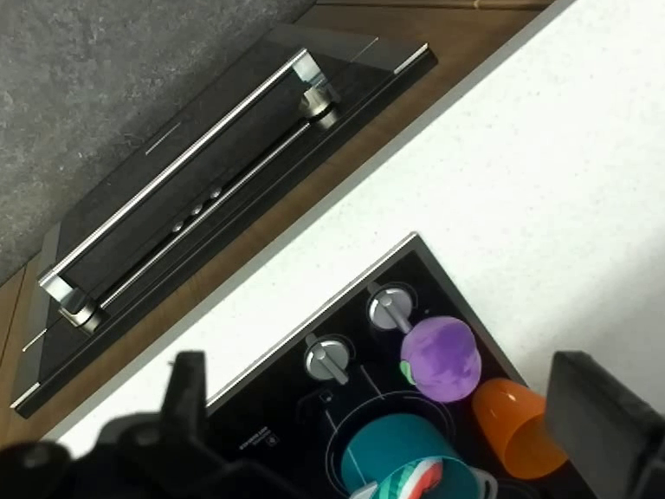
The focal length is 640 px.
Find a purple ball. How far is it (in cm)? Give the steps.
Position in the image: (440, 353)
Endpoints: (440, 317), (440, 401)
Size in the image = 401 - 317 = 84 px
Actual size: about 7.3 cm
Depth = focal length * actual size / size in the image = 640 * 7.3 / 84 = 55.6 cm
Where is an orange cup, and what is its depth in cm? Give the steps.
Position in the image: (509, 405)
Endpoints: (497, 379), (541, 477)
Size in the image = sqrt((541 - 497)^2 + (477 - 379)^2) = 107 px
Actual size: about 10.0 cm
Depth = focal length * actual size / size in the image = 640 * 10.0 / 107 = 59.8 cm
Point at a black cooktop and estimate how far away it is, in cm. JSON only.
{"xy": [278, 412], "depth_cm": 60.2}
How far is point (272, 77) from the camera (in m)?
0.720
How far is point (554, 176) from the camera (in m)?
0.554
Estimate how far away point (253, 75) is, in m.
0.840
